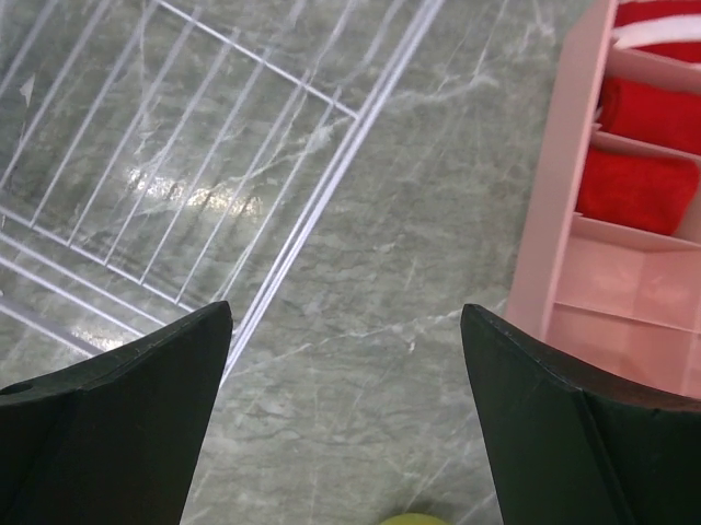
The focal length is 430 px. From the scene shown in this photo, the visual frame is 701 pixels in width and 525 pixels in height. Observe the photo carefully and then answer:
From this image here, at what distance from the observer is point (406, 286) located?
13.92 inches

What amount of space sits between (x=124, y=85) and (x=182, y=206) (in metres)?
0.11

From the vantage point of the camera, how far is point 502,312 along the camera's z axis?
14.14 inches

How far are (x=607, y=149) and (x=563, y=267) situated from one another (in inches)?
3.92

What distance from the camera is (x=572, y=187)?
27.4cm

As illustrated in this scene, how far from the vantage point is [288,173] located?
1.139ft

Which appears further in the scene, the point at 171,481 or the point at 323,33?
the point at 323,33

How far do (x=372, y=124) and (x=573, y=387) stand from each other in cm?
30.6

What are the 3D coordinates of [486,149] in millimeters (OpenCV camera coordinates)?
(106, -92, 356)

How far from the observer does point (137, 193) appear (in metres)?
0.34

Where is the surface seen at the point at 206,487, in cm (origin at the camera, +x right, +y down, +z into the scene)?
(-12.4, 18.5, 34.7)

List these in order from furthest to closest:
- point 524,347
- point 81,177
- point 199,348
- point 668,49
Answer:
1. point 81,177
2. point 668,49
3. point 199,348
4. point 524,347

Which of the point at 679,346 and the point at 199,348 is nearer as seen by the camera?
the point at 199,348

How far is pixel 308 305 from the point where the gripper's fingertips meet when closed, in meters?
0.20

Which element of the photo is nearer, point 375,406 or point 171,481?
point 171,481

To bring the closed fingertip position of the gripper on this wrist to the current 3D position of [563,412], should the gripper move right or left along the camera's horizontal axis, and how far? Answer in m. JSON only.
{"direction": "right", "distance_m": 0.041}

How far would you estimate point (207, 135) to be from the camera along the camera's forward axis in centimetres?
34.3

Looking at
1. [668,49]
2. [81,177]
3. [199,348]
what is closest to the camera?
[199,348]

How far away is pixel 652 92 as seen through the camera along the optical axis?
0.995 feet

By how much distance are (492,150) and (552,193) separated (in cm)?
7.1

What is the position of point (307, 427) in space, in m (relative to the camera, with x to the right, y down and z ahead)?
(-0.042, 0.136, 0.351)

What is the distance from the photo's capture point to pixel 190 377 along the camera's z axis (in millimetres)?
116

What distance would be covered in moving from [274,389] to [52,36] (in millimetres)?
331

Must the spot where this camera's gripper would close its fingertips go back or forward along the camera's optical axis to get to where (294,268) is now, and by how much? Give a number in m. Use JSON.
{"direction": "forward", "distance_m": 0.199}

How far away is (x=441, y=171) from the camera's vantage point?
0.35 meters

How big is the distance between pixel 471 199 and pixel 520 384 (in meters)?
0.28

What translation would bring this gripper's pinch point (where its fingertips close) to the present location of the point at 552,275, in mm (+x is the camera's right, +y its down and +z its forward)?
(129, -9, 126)
